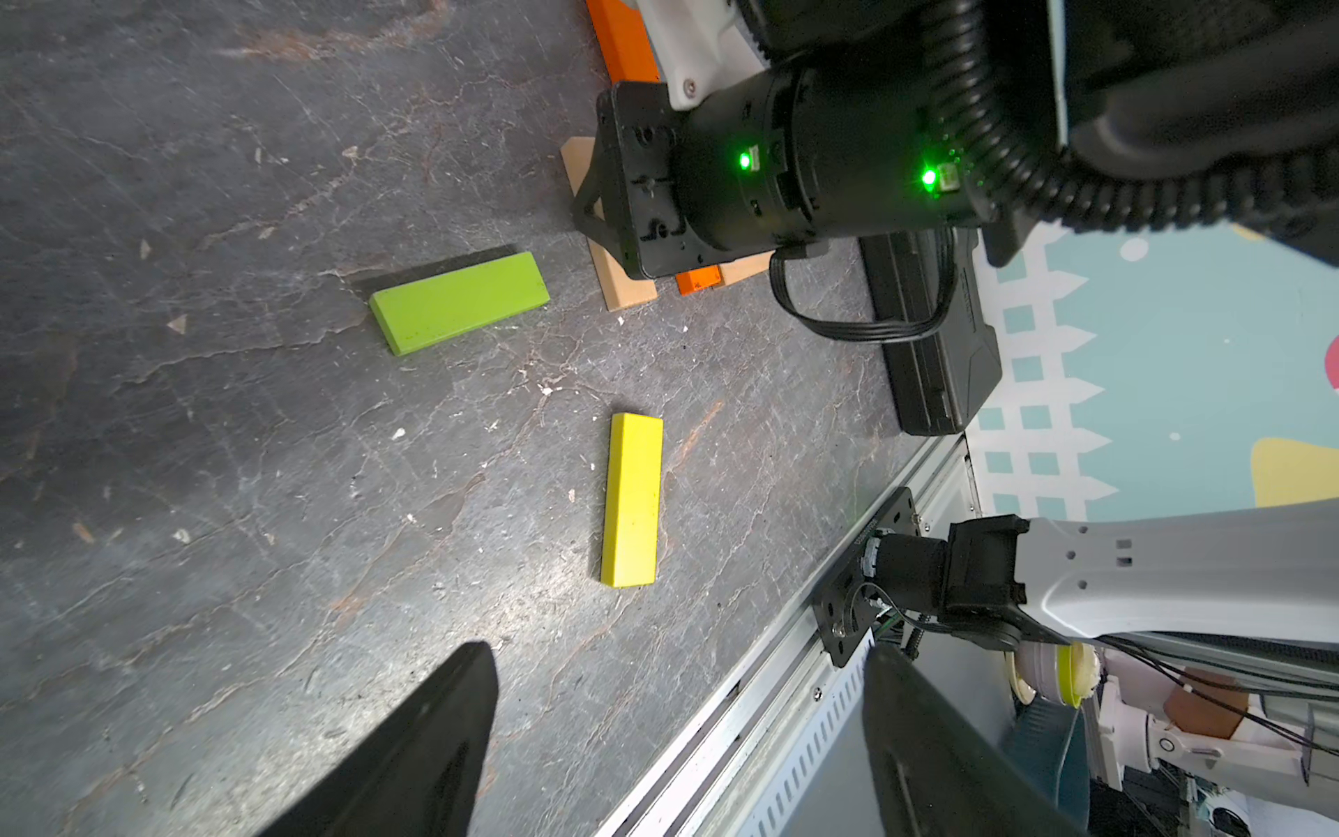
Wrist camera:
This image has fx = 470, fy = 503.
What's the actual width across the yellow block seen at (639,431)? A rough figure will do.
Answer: I'd estimate 0.03 m.
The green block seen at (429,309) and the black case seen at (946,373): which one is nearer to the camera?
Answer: Going with the green block.
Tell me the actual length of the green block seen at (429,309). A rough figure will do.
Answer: Around 0.07 m long.
